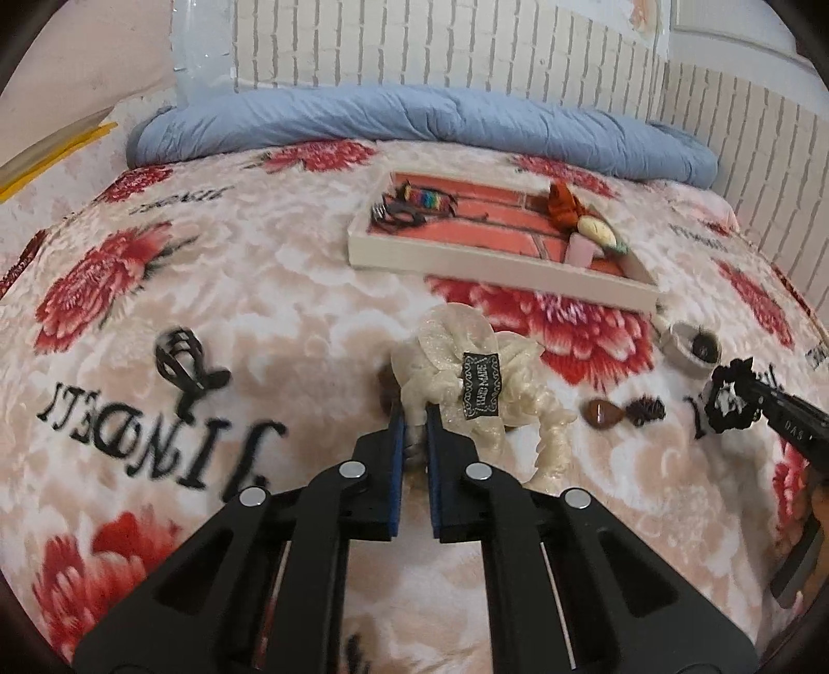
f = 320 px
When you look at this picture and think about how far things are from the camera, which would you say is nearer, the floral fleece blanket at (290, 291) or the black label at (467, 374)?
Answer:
the black label
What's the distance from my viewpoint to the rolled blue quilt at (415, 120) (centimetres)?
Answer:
68.0 cm
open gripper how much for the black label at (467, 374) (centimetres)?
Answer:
1.5 cm
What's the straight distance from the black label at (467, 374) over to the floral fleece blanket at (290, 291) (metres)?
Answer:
0.193 m
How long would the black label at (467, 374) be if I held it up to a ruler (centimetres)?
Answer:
2.5 cm
